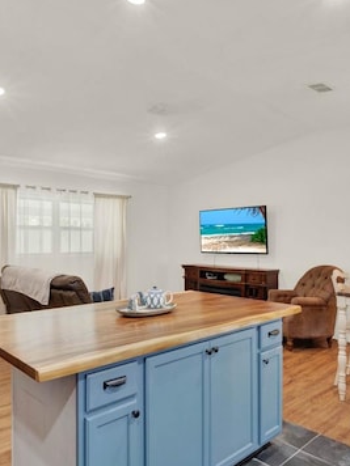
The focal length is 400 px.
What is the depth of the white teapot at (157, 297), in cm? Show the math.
Edges: (140, 297), (173, 297)
True span ≈ 18.6 cm
Span in the image = 173 − 140 = 33 px
Depth = focal length × true span / span in the image = 400 × 18.6 / 33 = 225.5 cm
